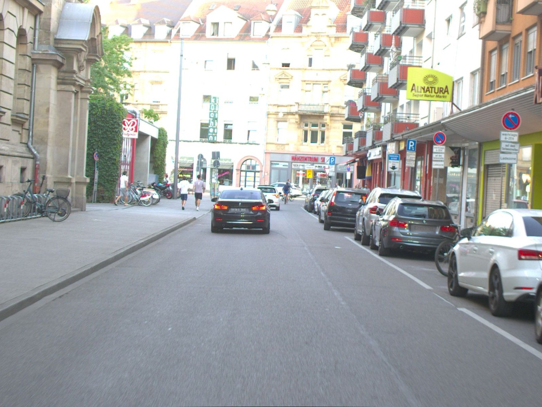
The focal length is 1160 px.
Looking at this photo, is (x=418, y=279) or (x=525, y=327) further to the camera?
(x=418, y=279)

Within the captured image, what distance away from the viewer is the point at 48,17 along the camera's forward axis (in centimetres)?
3783

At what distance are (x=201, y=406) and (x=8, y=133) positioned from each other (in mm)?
26825

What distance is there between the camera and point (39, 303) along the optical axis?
13593mm

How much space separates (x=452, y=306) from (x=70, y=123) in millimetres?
25405

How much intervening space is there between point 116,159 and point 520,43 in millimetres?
27961

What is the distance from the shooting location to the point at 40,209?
32936 mm

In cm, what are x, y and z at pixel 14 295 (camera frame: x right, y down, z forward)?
(-296, 106, 1337)

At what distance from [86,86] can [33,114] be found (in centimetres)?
387

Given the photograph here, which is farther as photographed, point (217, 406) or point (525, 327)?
point (525, 327)

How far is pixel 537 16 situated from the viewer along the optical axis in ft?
116

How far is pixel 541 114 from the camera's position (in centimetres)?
3018

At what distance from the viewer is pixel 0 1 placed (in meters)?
31.4

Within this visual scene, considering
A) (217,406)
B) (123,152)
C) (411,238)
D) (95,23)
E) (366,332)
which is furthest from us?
(123,152)

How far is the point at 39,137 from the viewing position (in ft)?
124

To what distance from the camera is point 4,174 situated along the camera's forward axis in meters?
31.9

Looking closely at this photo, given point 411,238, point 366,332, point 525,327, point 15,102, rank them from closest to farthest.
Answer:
point 366,332
point 525,327
point 411,238
point 15,102

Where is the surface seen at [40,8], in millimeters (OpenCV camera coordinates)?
(-7246, -6069, 36459)

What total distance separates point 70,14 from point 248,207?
10.00 meters

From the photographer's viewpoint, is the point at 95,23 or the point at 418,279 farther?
the point at 95,23

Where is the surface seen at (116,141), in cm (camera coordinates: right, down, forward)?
(-804, -318, 6023)

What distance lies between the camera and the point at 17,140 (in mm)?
34032

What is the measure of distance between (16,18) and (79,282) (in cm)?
1869
